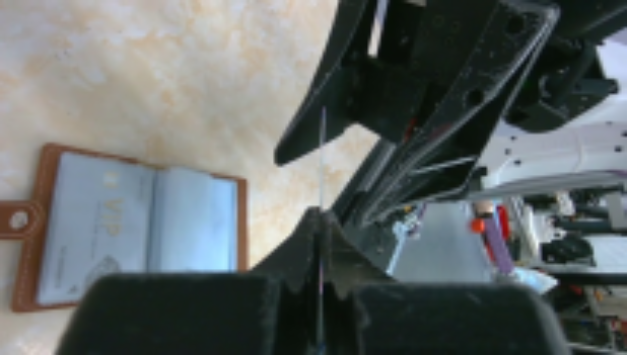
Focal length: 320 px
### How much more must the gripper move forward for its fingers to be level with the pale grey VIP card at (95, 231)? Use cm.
The pale grey VIP card at (95, 231) is 2.8 cm ahead.

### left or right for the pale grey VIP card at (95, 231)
Left for the pale grey VIP card at (95, 231).

